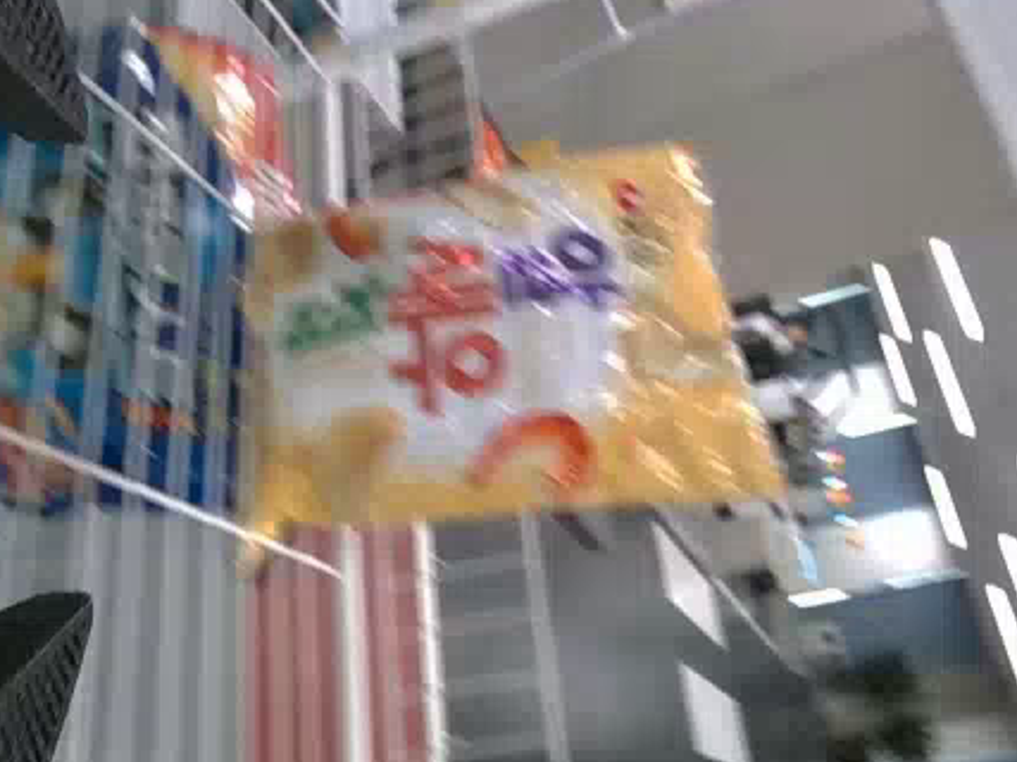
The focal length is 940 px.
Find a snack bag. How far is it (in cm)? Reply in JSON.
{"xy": [501, 346], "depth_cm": 39.4}
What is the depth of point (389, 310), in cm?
40.6
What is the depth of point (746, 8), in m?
1.863
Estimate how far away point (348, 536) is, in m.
0.465
